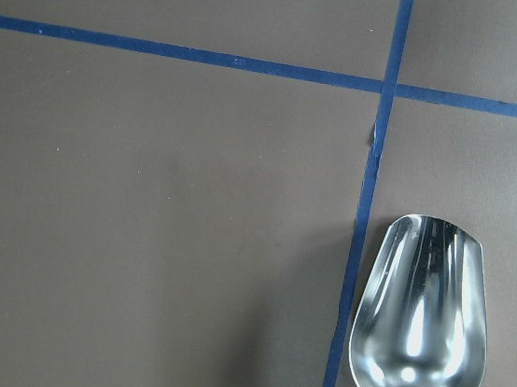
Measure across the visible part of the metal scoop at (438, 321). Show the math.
Physical size ≈ 9.7 cm
Edges: (354, 321), (485, 321)
Size in pixels = 485 - 354 = 131 px
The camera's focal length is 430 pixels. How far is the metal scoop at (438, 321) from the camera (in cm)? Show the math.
Depth = focal length * physical size / size in pixels = 430 * 9.7 / 131 = 31.8 cm
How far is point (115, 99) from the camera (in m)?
0.354
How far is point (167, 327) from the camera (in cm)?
36.2
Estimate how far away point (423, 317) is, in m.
0.327
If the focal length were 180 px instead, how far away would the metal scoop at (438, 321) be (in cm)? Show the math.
Depth = focal length * physical size / size in pixels = 180 * 9.7 / 131 = 13.3 cm
